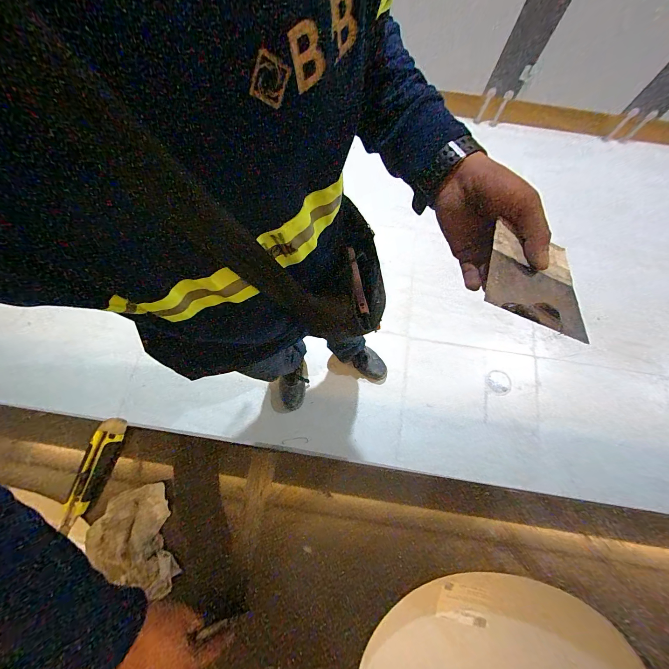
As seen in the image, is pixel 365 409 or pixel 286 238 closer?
pixel 286 238

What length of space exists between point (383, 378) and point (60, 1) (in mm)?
1271

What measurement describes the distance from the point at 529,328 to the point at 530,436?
0.558 m

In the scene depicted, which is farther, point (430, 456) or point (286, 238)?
point (430, 456)

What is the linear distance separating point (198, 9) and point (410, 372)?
1.317m

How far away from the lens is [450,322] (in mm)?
1658

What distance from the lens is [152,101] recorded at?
0.774 feet

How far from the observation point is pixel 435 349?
1558 mm

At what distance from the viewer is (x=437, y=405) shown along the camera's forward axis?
133.2 cm

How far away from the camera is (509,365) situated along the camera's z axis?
1450mm

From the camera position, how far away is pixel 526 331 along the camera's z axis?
1.514m

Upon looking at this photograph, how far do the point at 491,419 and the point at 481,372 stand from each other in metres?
0.244

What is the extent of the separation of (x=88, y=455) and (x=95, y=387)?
998 millimetres

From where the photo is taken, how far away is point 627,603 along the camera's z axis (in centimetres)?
42.7

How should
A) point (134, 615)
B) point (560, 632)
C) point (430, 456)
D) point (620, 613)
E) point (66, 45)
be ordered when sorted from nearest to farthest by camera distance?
1. point (66, 45)
2. point (134, 615)
3. point (620, 613)
4. point (560, 632)
5. point (430, 456)

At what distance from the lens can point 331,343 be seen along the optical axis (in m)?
1.185

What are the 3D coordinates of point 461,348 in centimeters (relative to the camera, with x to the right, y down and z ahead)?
(69.8, 7.6, 160.1)

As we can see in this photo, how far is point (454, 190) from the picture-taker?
290 mm

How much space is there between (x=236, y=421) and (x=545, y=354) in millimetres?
1499

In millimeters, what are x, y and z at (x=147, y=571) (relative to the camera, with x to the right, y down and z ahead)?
(-265, 335, 413)

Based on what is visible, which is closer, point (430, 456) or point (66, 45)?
point (66, 45)

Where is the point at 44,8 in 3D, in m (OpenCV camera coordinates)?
(-0.190, -0.213, 0.191)

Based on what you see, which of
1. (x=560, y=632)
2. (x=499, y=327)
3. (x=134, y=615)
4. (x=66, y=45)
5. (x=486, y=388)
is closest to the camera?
(x=66, y=45)
